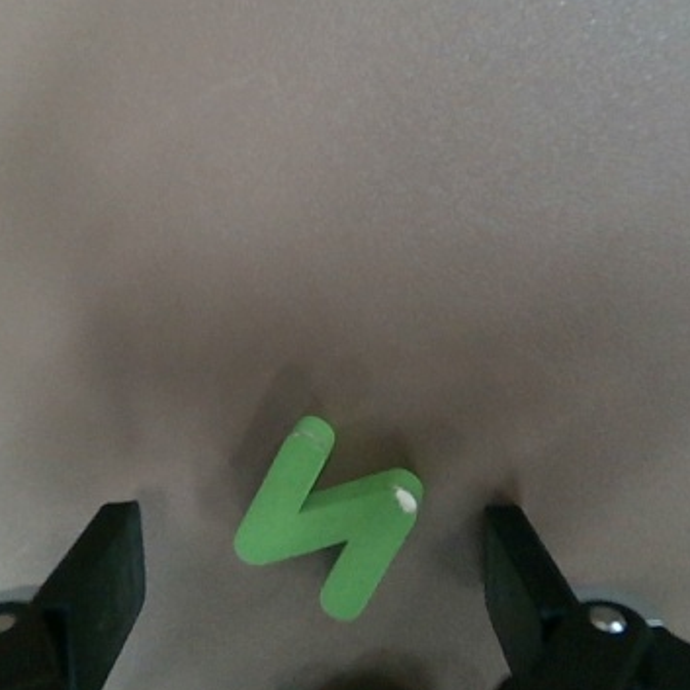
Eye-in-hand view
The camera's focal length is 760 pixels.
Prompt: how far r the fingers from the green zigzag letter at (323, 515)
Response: Approximately 0.019 m.

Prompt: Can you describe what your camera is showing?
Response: A green zigzag-shaped letter with a white worn spot lies on a plain greyish-brown surface, with my black gripper fingers on either side of the view.

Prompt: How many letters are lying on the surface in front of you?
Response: Just one.

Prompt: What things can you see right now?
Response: I see a green letter, a plain greyish-brown surface and my two black gripper fingers.

